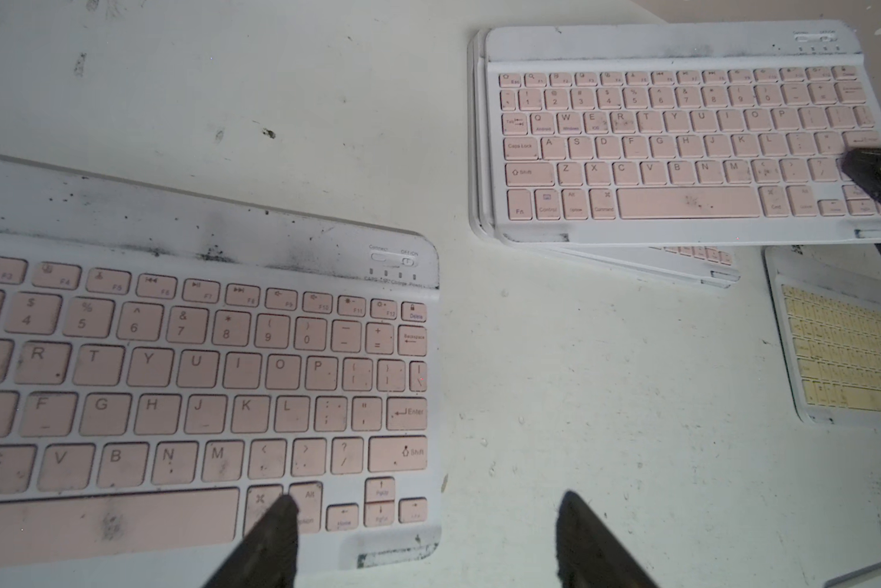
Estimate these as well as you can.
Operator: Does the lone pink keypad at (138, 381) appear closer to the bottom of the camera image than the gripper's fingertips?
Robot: No
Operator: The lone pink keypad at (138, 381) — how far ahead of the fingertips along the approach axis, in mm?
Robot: 58 mm
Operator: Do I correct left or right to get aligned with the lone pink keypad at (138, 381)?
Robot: Left
